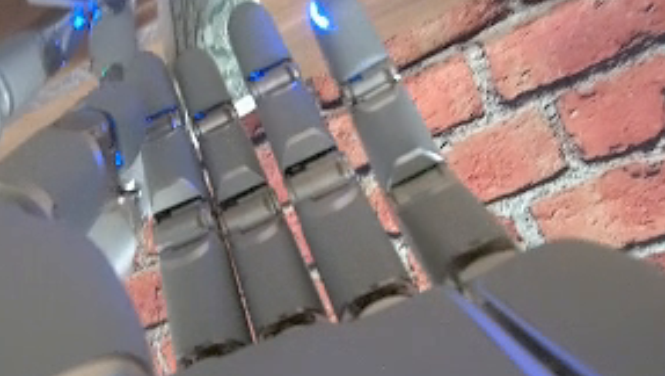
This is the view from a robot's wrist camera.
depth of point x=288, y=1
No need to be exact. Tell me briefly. It's 32 cm away.
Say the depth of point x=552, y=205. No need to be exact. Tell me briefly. The depth is 49 cm.
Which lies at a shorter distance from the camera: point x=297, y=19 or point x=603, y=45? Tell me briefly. That would be point x=297, y=19.
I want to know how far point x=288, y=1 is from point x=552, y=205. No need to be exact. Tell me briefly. Estimated: 29 cm.
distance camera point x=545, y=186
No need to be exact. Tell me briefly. The depth is 49 cm.
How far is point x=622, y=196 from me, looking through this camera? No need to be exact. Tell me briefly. Roughly 49 cm from the viewpoint.
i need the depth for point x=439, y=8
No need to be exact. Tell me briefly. The depth is 48 cm.
